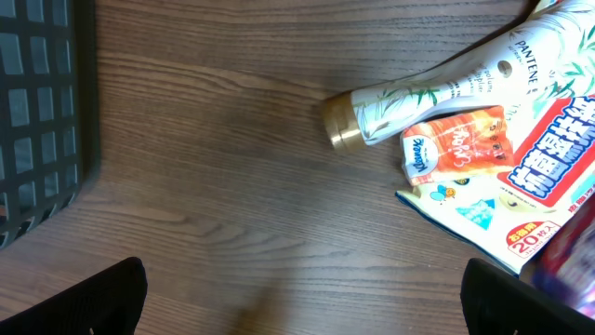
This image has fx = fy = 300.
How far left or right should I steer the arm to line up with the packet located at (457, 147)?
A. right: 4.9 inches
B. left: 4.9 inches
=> A
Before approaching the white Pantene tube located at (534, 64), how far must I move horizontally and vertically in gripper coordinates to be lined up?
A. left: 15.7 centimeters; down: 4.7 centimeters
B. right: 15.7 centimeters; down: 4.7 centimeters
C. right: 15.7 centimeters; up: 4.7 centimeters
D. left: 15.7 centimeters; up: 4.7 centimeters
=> C
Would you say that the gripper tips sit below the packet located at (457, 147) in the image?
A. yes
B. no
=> A
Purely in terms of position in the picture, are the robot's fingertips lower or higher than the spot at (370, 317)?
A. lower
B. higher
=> B
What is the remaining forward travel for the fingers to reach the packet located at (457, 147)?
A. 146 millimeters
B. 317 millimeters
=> A
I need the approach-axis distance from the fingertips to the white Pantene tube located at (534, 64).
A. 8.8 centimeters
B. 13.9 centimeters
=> B
